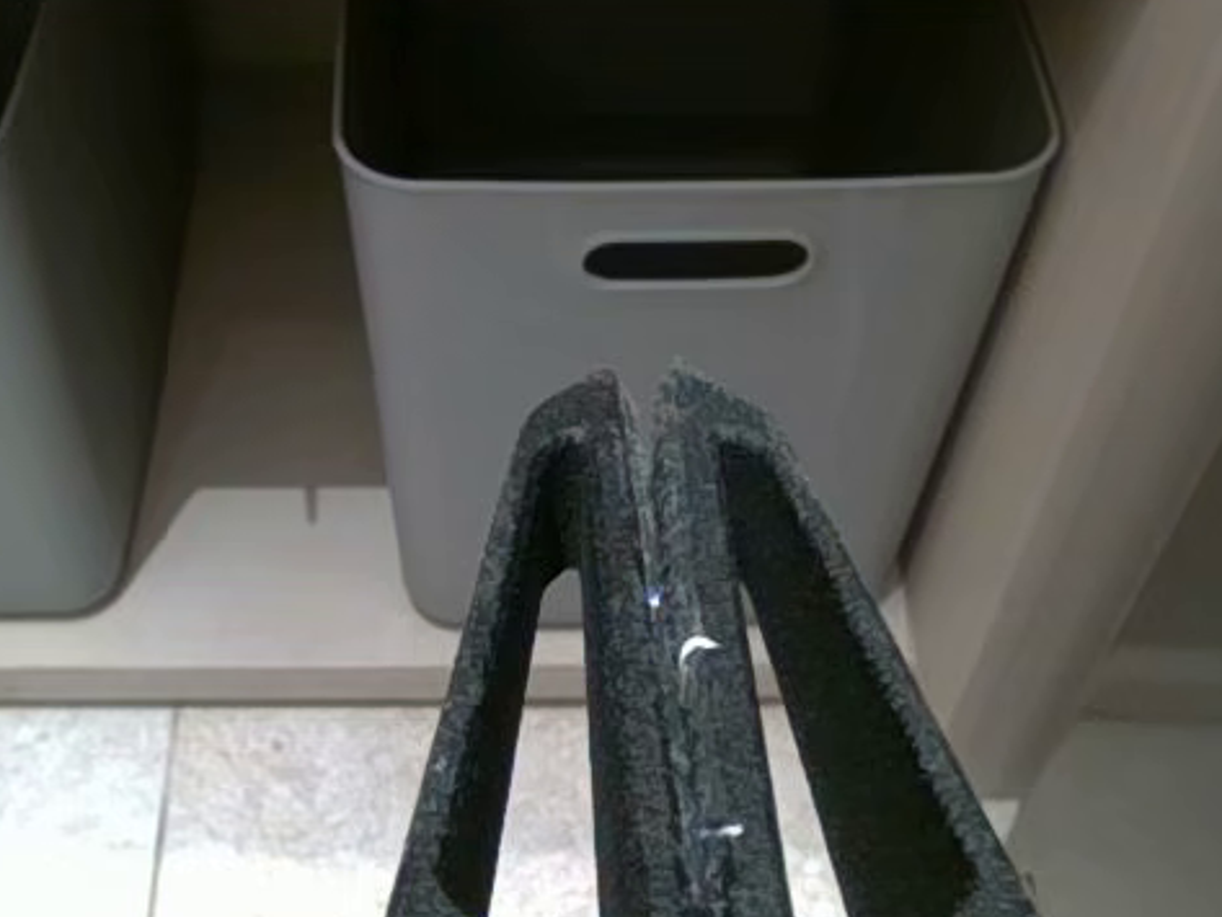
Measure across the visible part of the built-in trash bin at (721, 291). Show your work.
True span ~ 23.3 cm
Endpoints: (364, 296), (995, 288)
Span in pixels = sqrt((995 - 364)**2 + (296 - 288)**2) = 631 px
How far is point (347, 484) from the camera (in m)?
0.877
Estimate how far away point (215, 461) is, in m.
0.887
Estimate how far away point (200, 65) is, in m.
1.027
